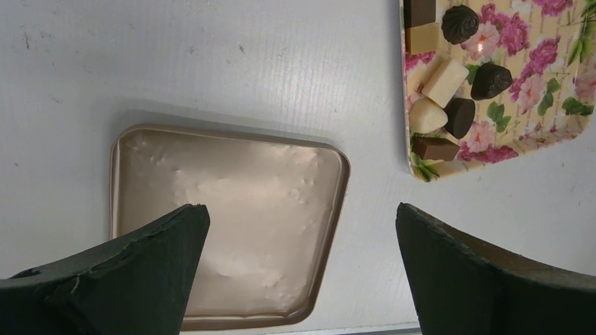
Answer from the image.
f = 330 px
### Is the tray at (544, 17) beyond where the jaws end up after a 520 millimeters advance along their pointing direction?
no

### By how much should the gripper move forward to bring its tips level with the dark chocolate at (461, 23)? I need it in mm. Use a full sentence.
In the pointing direction, the distance still to close between the jaws and the dark chocolate at (461, 23) is 171 millimeters.

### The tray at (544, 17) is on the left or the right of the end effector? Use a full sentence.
With respect to the fingers, the tray at (544, 17) is located on the right.

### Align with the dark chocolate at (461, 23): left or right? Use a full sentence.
To line up with the dark chocolate at (461, 23), the gripper must shift right.

